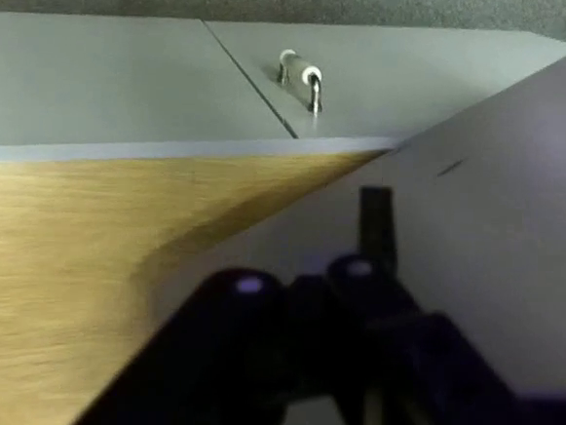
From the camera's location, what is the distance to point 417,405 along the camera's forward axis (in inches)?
3.44

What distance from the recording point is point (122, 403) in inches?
3.93

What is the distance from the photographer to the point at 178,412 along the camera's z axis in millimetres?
96

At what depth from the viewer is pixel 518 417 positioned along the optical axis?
8.2 centimetres

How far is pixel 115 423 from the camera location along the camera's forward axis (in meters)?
0.095

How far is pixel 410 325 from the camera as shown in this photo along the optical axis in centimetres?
10.5
